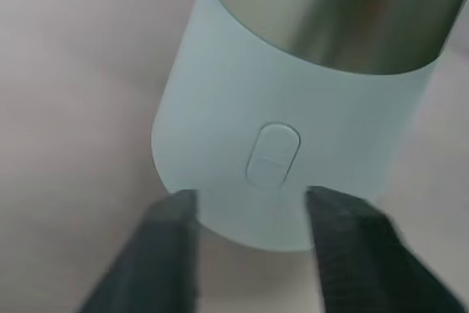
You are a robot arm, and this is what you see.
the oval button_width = 11 millimeters
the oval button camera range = 125 millimeters
